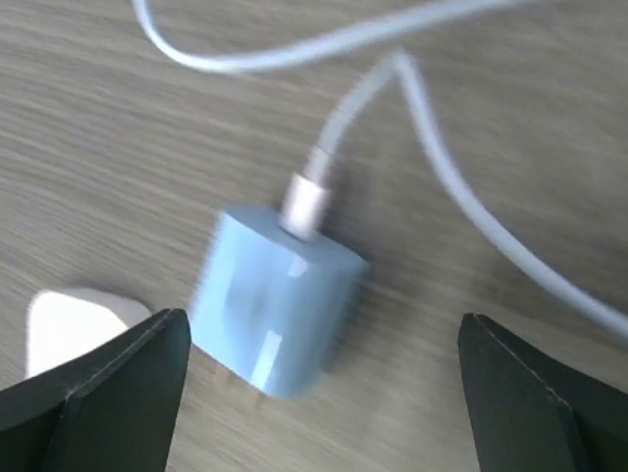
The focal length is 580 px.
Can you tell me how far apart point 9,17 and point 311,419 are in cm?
21.3

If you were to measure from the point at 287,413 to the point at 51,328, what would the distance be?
0.337 ft

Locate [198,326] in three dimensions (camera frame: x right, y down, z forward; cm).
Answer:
(-3.5, 2.7, 17.6)

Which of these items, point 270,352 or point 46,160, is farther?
point 46,160

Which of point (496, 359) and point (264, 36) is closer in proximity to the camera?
point (496, 359)

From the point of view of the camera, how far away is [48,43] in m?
0.24

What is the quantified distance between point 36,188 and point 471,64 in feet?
0.62

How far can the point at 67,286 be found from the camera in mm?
247

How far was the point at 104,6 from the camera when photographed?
8.91 inches

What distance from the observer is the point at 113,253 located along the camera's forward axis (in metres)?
0.23

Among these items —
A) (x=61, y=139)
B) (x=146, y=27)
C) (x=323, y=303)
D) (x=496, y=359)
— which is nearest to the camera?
(x=496, y=359)

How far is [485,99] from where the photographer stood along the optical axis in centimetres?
15.5

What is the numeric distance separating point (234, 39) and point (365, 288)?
93 millimetres

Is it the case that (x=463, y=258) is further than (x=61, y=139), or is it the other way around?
(x=61, y=139)

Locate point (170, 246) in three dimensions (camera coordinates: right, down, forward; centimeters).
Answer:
(-5.3, 0.4, 21.6)

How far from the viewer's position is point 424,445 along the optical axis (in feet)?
0.55

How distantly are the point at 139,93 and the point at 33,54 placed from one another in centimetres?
6.5

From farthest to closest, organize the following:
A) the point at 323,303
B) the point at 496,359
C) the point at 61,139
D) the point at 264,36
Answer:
the point at 61,139 → the point at 264,36 → the point at 323,303 → the point at 496,359

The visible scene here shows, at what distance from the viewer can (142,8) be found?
216mm

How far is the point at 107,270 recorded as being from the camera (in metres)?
0.23

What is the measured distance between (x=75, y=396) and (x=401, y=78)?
12.1cm

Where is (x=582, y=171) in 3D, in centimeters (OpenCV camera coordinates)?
(6.7, -1.6, 14.4)

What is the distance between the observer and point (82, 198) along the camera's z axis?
9.40 inches
